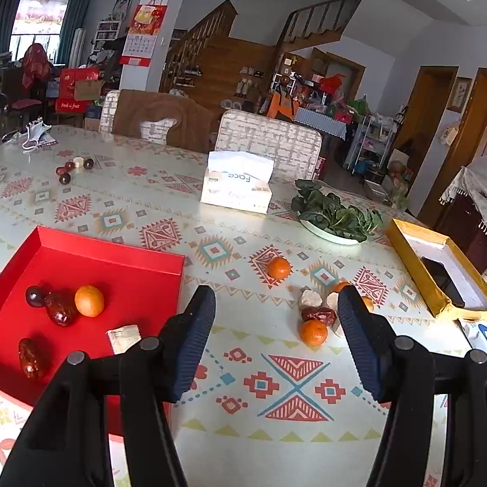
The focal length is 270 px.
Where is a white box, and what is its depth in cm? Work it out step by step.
Position in the image: (240, 192)
Endpoints: (203, 185), (271, 196)
Size in the image = √((271 − 203)² + (196 − 185)²) = 69 px
True size ≈ 13.5 cm
Depth = focal length × true size ÷ size in the image = 270 × 13.5 ÷ 69 = 52.8 cm
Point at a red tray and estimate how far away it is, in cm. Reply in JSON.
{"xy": [139, 281], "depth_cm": 29.9}
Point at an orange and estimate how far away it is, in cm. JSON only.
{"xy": [89, 301], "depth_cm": 21.9}
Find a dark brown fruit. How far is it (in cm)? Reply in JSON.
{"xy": [62, 312], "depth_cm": 19.5}
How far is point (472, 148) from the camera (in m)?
2.325
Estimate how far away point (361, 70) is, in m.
4.218
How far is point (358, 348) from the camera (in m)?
0.082
